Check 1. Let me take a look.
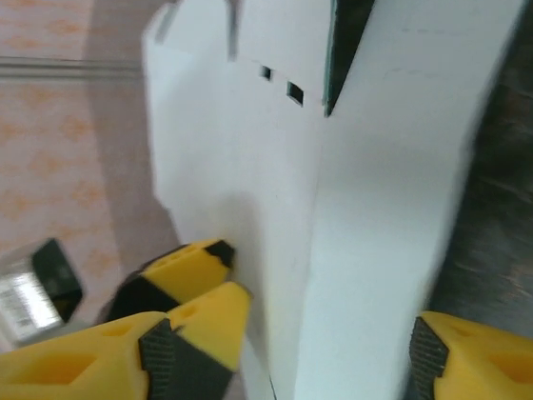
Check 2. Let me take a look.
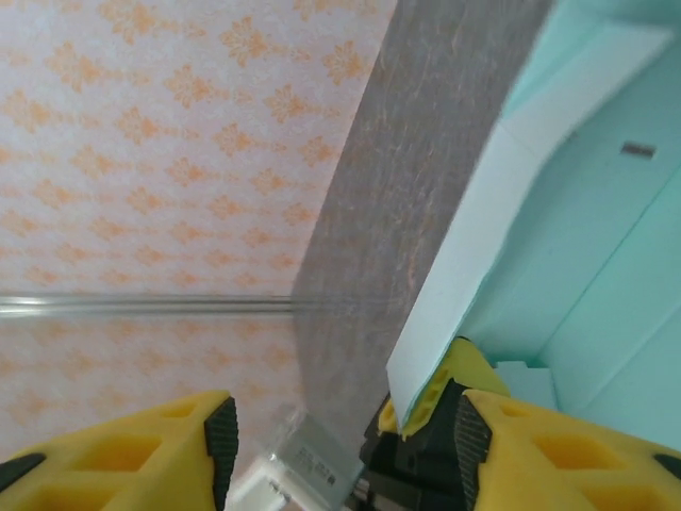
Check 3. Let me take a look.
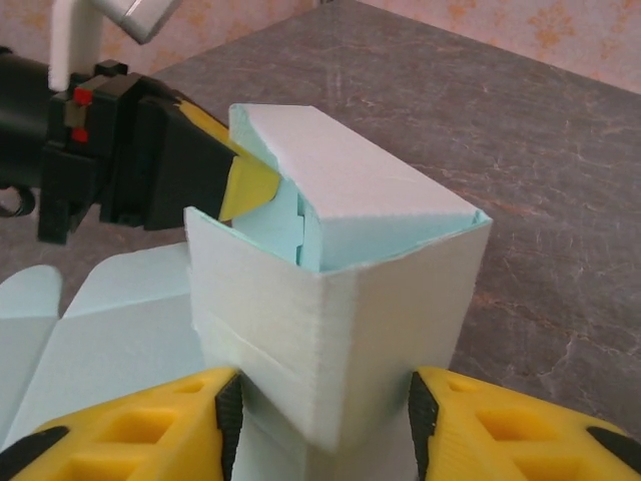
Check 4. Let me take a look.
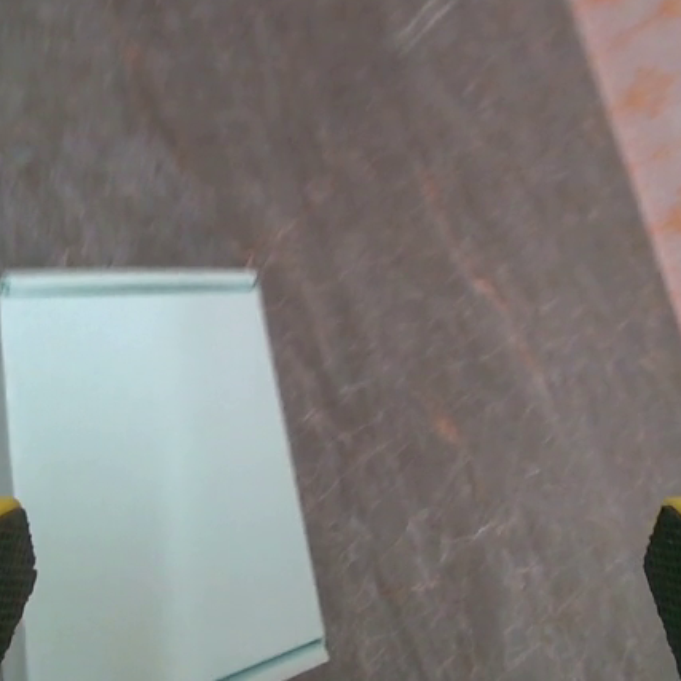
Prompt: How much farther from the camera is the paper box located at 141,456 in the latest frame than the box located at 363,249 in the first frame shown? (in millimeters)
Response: 59 millimeters.

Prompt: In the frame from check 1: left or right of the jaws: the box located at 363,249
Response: Right.

